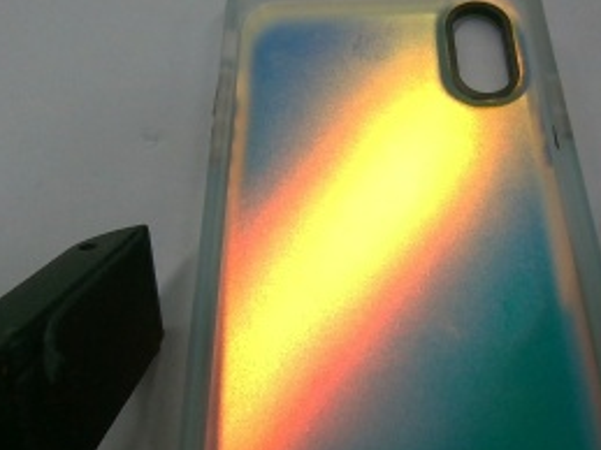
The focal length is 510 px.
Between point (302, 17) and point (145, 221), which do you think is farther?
point (302, 17)

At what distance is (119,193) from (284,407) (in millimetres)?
58

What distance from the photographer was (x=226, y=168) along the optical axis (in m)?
0.11

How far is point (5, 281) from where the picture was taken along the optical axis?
0.350 feet

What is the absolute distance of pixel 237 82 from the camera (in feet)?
0.41

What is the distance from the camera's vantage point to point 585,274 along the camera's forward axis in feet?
0.31

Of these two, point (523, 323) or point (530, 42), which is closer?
point (523, 323)

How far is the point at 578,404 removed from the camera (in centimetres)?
8.5

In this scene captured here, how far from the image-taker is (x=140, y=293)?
0.08m

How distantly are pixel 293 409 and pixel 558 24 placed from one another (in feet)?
0.37

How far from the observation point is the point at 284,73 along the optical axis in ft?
0.41

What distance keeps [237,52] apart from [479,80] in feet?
0.20

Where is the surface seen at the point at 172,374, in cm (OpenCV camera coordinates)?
(-2.3, 2.8, 9.5)

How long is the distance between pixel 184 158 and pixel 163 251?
0.02m

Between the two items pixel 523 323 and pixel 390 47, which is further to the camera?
pixel 390 47

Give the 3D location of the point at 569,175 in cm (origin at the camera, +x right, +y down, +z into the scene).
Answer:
(5.9, -1.1, 10.5)

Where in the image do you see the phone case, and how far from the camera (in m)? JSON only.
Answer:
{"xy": [395, 272], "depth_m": 0.099}

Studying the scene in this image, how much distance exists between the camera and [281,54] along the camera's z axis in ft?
0.42
